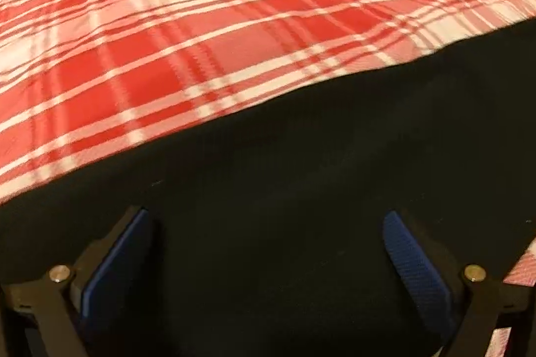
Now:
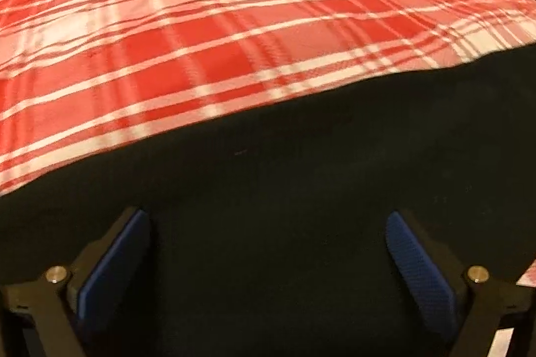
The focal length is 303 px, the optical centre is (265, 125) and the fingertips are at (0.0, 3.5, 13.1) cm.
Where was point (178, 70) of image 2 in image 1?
[107, 94]
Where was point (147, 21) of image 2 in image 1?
[84, 42]
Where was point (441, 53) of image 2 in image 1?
[398, 47]
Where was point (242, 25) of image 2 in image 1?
[175, 37]
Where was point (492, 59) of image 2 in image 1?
[458, 48]
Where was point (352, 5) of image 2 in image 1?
[299, 1]
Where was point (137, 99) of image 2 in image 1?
[68, 128]
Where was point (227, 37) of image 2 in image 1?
[158, 53]
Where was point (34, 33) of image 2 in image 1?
out of view
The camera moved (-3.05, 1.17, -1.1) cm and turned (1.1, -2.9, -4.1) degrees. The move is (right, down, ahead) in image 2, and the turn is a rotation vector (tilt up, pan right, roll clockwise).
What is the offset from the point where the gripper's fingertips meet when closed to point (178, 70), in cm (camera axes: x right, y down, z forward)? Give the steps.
Same point in image 1: (107, 94)
Lens distortion: too large to triangulate
Depth by eye: about 17.6 cm
Right of the camera: about -5.3 cm
Down from the camera: about -3.4 cm
Offset = (right, down, depth) - fingertips = (-5.3, -3.4, 17.6) - (0.0, 3.5, 13.1) = (-5.3, -6.9, 4.5) cm
Would the fingertips close on that exact spot? no
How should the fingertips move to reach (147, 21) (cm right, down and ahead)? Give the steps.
Same point in image 1: (84, 42)
Lens distortion: too large to triangulate
Depth by eye: about 21.0 cm
Right of the camera: about -9.0 cm
Down from the camera: about -8.0 cm
Offset = (right, down, depth) - fingertips = (-9.0, -8.0, 21.0) - (0.0, 3.5, 13.1) = (-9.0, -11.5, 7.9) cm
Would the fingertips close on that exact spot? no
